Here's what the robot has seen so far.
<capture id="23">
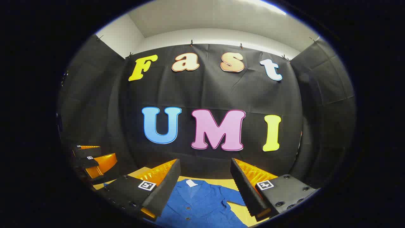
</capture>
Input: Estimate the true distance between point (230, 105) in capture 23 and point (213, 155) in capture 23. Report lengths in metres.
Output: 0.445
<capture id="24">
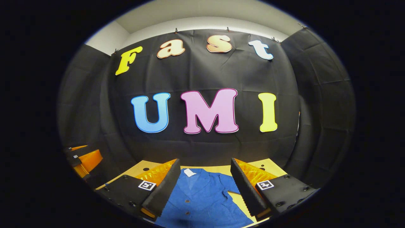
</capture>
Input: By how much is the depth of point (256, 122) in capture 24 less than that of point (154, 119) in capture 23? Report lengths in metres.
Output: 0.107
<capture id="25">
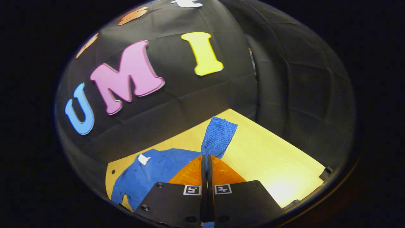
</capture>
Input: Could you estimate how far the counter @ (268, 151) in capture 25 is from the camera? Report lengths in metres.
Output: 0.312
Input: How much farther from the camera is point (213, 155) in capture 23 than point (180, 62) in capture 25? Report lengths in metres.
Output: 0.265
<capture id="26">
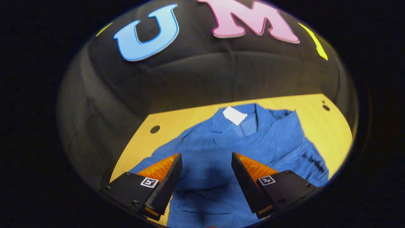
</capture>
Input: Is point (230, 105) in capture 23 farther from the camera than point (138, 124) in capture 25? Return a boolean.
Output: True
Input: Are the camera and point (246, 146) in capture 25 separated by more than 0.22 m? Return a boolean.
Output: True
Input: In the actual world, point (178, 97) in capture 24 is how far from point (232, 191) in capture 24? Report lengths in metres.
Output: 0.762
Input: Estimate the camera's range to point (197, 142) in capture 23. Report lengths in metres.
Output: 0.723
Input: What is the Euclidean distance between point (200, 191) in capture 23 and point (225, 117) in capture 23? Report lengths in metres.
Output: 0.626
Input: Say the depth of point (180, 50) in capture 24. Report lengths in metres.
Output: 0.699
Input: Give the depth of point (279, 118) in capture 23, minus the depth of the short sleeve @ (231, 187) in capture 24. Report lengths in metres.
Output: 0.258
